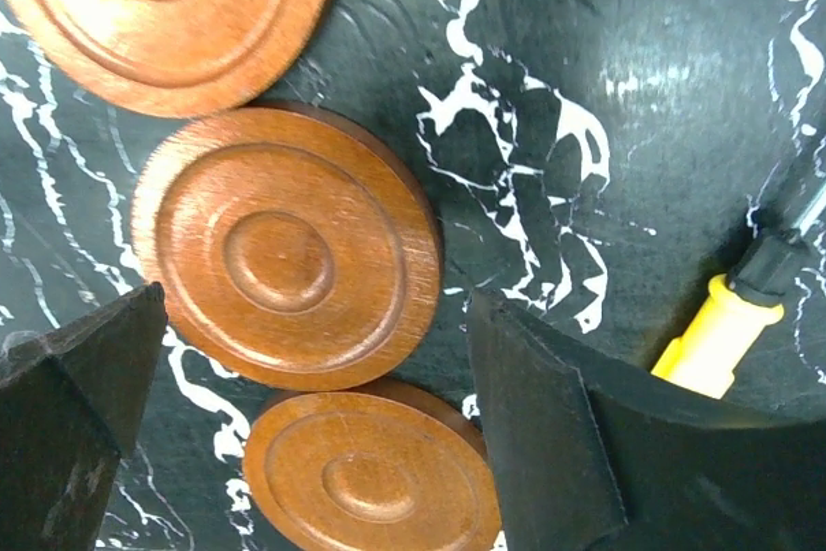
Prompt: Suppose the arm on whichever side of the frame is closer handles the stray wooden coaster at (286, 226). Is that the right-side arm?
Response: no

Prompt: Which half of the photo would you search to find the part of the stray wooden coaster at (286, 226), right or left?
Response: left

